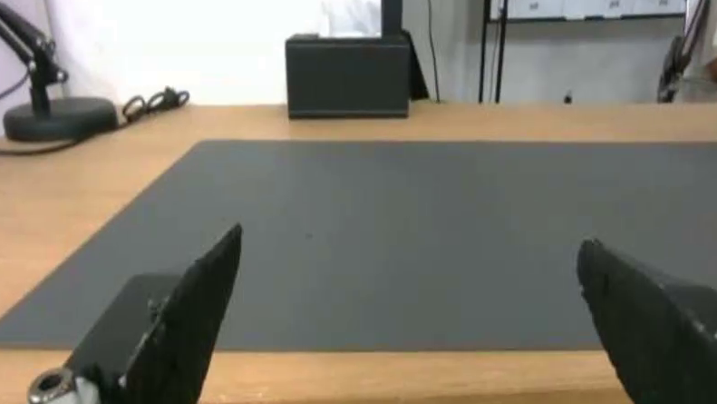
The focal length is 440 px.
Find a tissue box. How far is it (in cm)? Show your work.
Location: (339, 78)
Edge pixels: (286, 76), (409, 76)
Apparent size = 409 - 286 = 123 px
Actual size: about 19.8 cm
Distance from the camera = focal length * actual size / apparent size = 440 * 19.8 / 123 = 70.8 cm
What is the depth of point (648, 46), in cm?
292.8
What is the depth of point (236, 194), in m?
0.466
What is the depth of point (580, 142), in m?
0.609
